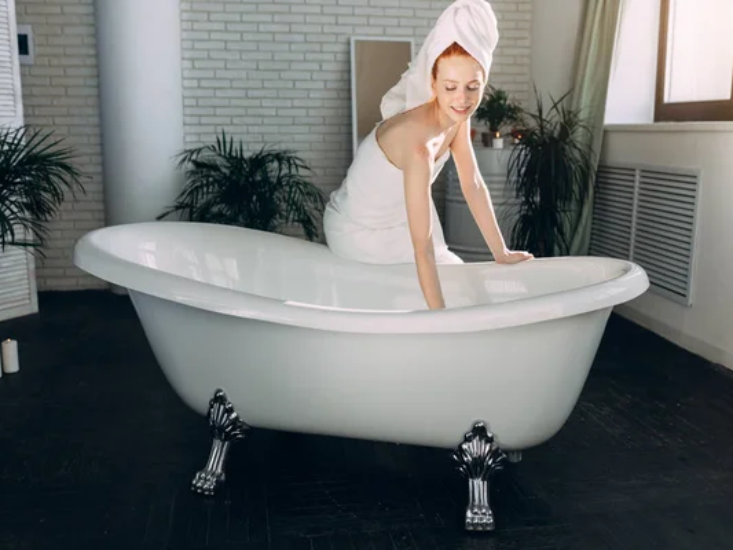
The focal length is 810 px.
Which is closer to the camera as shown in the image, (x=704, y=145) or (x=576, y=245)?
(x=704, y=145)

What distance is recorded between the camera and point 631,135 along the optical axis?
174 inches

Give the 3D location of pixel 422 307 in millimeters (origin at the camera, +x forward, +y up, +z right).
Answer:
(3020, -121, 211)

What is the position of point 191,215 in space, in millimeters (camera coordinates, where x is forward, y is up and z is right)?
(4920, 363, -1060)

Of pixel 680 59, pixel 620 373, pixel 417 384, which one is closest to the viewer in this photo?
pixel 417 384

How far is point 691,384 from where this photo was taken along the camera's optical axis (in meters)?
3.46

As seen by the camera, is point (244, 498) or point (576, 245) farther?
point (576, 245)

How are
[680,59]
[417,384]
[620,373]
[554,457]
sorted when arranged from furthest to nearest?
[680,59] > [620,373] > [554,457] > [417,384]

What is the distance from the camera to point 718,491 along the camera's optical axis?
2.47 meters

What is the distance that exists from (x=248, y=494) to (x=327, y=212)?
1.25 m

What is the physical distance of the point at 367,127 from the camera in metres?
5.37

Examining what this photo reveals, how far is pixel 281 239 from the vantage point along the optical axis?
3224mm

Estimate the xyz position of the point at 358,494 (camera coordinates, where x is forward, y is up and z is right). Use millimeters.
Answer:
(2457, -666, -25)

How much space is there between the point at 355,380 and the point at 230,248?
1.18 m

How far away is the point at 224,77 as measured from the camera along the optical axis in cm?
529

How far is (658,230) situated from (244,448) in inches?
98.8

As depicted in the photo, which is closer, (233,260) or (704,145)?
(233,260)

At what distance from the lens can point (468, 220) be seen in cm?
492

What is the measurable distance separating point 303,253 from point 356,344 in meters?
1.10

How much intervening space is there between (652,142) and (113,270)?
3.03 meters

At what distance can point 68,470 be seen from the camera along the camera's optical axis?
2634 millimetres

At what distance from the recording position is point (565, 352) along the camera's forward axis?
7.16ft

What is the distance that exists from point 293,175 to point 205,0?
4.20 feet
